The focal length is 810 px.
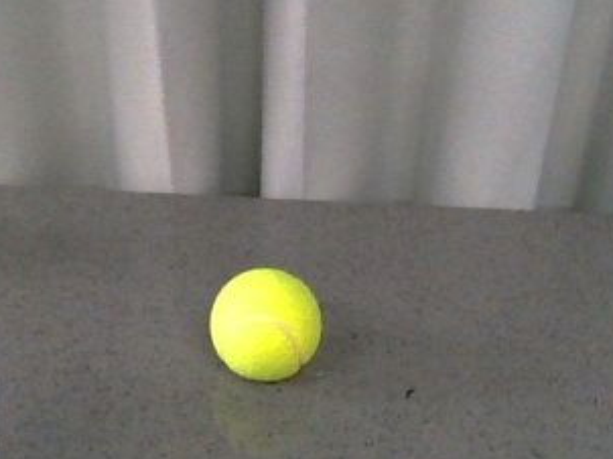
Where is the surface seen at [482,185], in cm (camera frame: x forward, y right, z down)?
(70.2, 14.9, -3.8)

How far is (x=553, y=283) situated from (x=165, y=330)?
287 mm

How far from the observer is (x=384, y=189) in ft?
2.39

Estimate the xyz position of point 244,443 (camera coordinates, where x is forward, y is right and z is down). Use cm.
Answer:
(46.1, -3.6, 12.1)

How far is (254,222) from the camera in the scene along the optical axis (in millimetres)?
667

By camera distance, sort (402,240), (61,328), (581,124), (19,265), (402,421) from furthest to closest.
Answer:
(581,124)
(402,240)
(19,265)
(61,328)
(402,421)

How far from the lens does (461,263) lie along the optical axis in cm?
63.0

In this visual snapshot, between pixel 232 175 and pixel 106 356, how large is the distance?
0.25 metres

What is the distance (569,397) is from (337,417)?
0.14 meters

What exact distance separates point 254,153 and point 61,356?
270 millimetres

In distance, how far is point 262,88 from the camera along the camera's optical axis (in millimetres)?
666

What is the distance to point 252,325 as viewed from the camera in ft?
1.55

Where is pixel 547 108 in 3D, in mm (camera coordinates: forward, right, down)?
(655, 191, -97)

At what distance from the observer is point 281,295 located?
19.06 inches

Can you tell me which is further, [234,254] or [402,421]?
[234,254]

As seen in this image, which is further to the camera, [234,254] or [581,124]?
[581,124]

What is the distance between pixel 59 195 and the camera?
690 mm

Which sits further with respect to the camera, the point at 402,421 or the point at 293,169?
the point at 293,169

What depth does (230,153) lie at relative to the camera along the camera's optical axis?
2.323 ft

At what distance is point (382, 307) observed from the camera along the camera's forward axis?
22.66 inches

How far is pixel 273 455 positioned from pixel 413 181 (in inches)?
13.51

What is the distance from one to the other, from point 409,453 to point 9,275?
1.046 ft

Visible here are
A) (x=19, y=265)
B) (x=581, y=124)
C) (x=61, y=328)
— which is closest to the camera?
(x=61, y=328)
